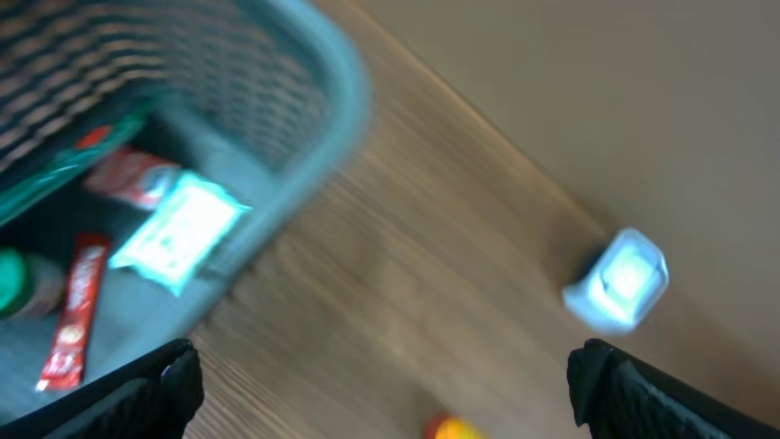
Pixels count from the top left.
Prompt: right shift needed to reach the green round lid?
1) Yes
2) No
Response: 2)

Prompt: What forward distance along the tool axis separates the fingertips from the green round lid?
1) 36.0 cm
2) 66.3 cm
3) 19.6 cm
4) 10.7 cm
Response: 3)

